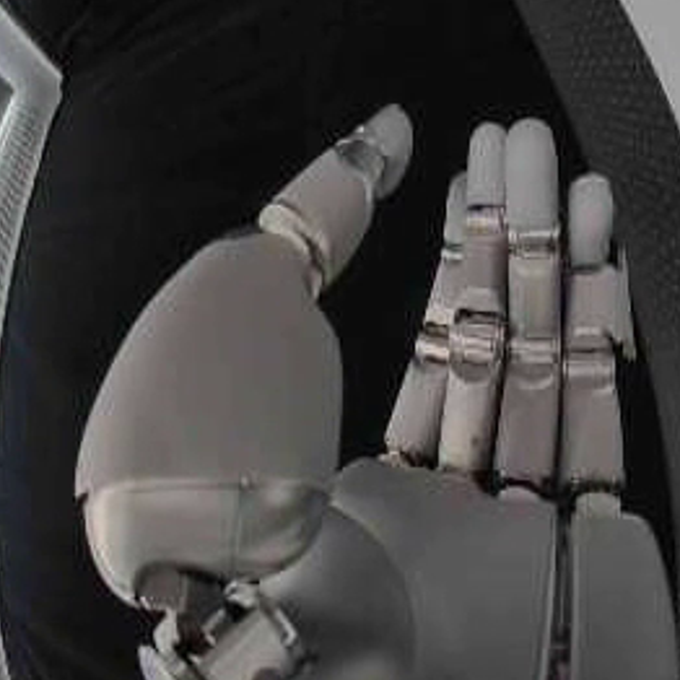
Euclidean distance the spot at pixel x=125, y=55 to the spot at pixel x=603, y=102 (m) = 1.731
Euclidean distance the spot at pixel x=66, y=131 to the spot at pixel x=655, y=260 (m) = 1.973
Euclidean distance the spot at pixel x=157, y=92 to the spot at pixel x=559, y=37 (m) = 1.307
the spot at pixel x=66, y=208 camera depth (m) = 1.132
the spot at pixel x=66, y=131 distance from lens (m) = 1.238
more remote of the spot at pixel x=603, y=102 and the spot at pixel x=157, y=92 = spot at pixel x=157, y=92
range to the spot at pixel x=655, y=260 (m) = 0.202
